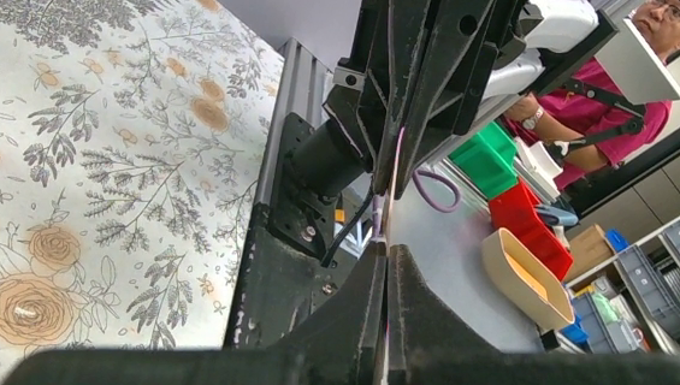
### Say the depth of pixel [153, 179].
about 39.4 centimetres

### How far into the scene is pixel [601, 378], counting from the camera?
about 3.1 centimetres

### From pixel [486, 148], how far is pixel [170, 76]?
about 63.8 centimetres

### So how far away from us is pixel [70, 277] in this picture?
about 30.2 centimetres

### For pixel [486, 148] and pixel [477, 314], which is farther from the camera?
pixel [486, 148]

### Is the camera more than 120 centimetres away from pixel [170, 76]? Reply YES or NO.
NO

### Report the depth value at pixel [43, 66].
about 38.5 centimetres

### what is distance between pixel [477, 314] and pixel [70, 277]
about 48.1 centimetres

